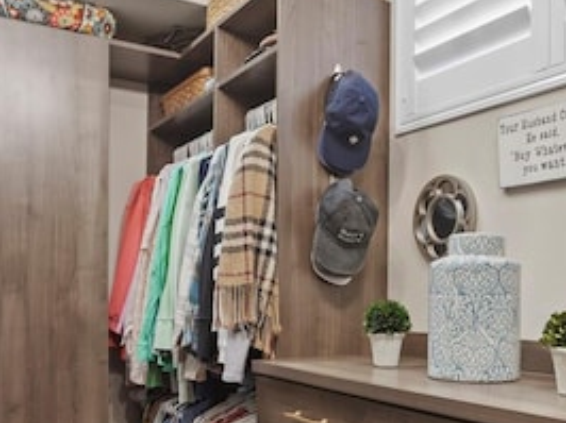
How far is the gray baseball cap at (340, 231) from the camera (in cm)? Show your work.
Edge pixels: (352, 181), (327, 283)
Real span: about 29.9 cm
Apparent span = sqrt((352 - 327)^2 + (283 - 181)^2) = 105 px
Focal length: about 710 px
Depth = focal length * real span / apparent span = 710 * 29.9 / 105 = 202.2 cm
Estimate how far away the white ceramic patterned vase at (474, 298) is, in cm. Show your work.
Edge pixels: (474, 232), (474, 383)
Real span: about 31.6 cm
Apparent span = 383 - 232 = 151 px
Depth = focal length * real span / apparent span = 710 * 31.6 / 151 = 148.6 cm
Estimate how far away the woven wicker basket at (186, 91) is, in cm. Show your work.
Edge pixels: (160, 109), (213, 72)
Real span: about 25.2 cm
Apparent span = sqrt((213 - 160)^2 + (109 - 72)^2) = 65 px
Depth = focal length * real span / apparent span = 710 * 25.2 / 65 = 275.3 cm
